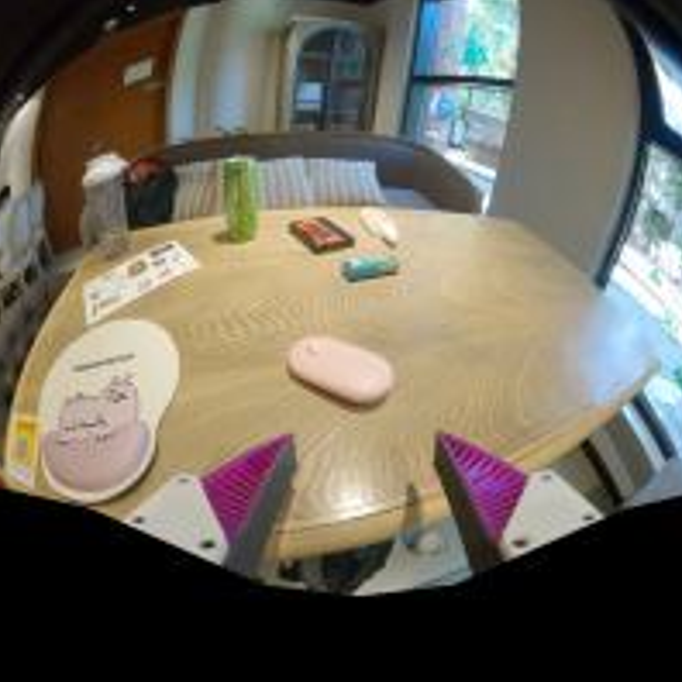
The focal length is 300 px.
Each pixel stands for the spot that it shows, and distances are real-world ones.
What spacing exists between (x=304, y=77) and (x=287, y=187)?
1.626 metres

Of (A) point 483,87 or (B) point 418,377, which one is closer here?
(B) point 418,377

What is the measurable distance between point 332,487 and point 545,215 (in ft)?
4.489

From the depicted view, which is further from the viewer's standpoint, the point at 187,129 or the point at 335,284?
the point at 187,129

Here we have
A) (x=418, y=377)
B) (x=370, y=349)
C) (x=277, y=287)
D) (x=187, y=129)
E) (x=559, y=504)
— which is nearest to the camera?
(x=559, y=504)

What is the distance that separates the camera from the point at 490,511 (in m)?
0.079

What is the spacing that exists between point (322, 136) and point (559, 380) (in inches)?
60.54

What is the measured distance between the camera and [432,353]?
1.089 feet

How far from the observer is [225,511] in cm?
8.6

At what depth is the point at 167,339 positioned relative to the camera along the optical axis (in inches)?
12.29

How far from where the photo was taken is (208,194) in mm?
1129

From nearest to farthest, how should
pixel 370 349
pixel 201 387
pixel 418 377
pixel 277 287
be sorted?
pixel 201 387 < pixel 418 377 < pixel 370 349 < pixel 277 287

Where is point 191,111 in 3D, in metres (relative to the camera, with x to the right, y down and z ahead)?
(-1.436, -2.060, 1.873)

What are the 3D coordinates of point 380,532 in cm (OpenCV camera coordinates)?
(2.7, 14.5, 19.2)

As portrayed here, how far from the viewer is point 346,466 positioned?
0.231 m

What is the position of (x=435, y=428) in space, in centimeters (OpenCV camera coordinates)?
(8.6, 8.2, 26.0)

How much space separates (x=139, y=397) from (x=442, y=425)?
0.984 feet

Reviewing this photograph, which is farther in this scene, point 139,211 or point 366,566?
point 139,211

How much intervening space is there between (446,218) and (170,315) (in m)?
0.644

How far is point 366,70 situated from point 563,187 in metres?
2.208

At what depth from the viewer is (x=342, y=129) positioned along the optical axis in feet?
7.478

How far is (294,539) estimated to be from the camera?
183 millimetres

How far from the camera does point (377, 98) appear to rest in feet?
6.524
